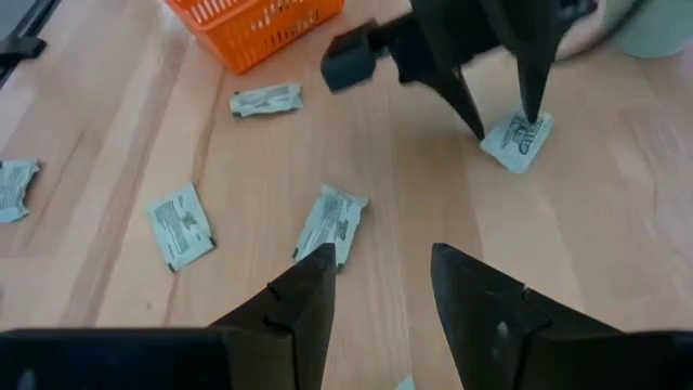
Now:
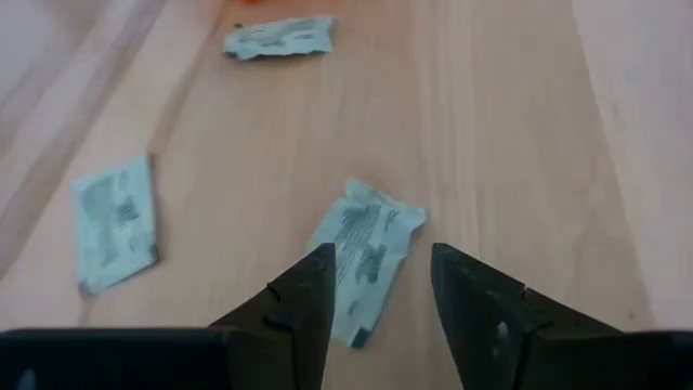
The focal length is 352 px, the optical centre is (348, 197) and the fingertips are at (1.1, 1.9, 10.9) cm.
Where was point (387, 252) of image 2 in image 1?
[349, 223]
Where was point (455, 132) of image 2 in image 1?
[381, 153]
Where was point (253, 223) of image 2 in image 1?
[270, 218]
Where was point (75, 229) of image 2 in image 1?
[155, 233]
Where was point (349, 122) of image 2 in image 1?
[318, 153]
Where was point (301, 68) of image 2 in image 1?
[284, 120]
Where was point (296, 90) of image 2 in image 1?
[282, 135]
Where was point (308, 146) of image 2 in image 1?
[295, 169]
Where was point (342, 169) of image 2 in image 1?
[318, 181]
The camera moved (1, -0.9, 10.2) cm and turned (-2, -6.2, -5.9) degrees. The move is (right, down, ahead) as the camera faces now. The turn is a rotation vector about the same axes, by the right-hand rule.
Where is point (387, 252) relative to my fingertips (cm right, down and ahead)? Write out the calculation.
Same point in image 1: (349, 223)
Lens distortion: small
With the camera's turn undone = (349, 223) rotated by (2, 6.2, 5.9) degrees = (385, 213)
Disparity in y = 213 - 252 = -39 px
Pixels from centre = 213 - 197 = 16 px
Depth = (focal length * move down - pixels from centre * move ahead) / disparity = (352 * (-0.9) - 16 * 10.2) / (-39) = (-316.8 - 163.2) / (-39) = -480 / (-39) = 12.3 cm
Right of the camera = (x - centre x) * depth / focal length = (387 - 348) * 12.3 / 352 = 1.4 cm
Down from the camera = (y - centre y) * depth / focal length = (252 - 197) * 12.3 / 352 = 1.9 cm
From the fingertips = (right, down, depth) - fingertips = (1.4, 1.9, 12.3) - (1.1, 1.9, 10.9) = (0.3, 0.0, 1.4) cm
If I closed now, would that point be between the fingertips? maybe
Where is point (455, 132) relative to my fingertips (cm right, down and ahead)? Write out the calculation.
Same point in image 1: (381, 153)
Lens distortion: small
With the camera's turn undone = (381, 153) rotated by (2, 6.2, 5.9) degrees = (425, 145)
Disparity in x = 425 - 455 = -30 px
Pixels from centre = 425 - 348 = 77 px
Depth = (focal length * move right - pixels from centre * move ahead) / disparity = (352 * 1 - 77 * 10.2) / (-30) = (352 - 785.4) / (-30) = -433.4 / (-30) = 14.4 cm
Right of the camera = (x - centre x) * depth / focal length = (455 - 348) * 14.4 / 352 = 4.4 cm
Down from the camera = (y - centre y) * depth / focal length = (132 - 197) * 14.4 / 352 = -2.7 cm
From the fingertips = (right, down, depth) - fingertips = (4.4, -2.7, 14.4) - (1.1, 1.9, 10.9) = (3.3, -4.6, 3.5) cm
If I closed now, would that point be between the fingertips? no
